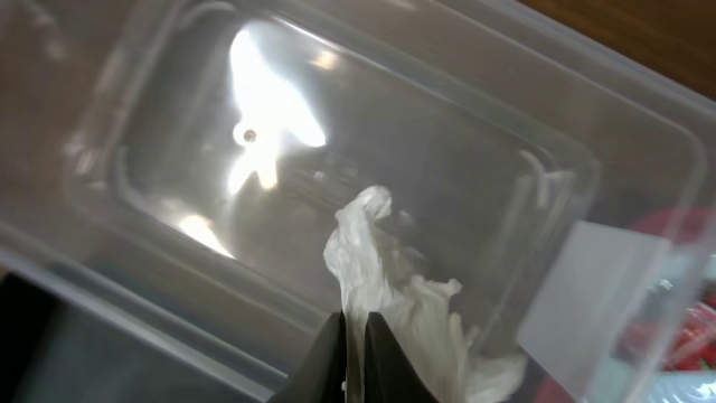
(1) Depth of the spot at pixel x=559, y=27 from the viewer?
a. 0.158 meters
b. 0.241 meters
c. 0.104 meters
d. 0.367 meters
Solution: b. 0.241 meters
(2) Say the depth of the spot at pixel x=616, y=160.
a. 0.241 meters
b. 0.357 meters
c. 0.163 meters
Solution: a. 0.241 meters
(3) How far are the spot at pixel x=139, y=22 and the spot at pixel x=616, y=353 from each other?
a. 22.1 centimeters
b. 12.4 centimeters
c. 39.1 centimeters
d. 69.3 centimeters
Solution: c. 39.1 centimeters
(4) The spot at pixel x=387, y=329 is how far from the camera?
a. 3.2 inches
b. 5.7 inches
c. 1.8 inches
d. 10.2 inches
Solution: a. 3.2 inches
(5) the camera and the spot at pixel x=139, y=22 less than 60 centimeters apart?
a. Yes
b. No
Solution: a. Yes
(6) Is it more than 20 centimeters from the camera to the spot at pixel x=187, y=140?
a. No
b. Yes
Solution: b. Yes
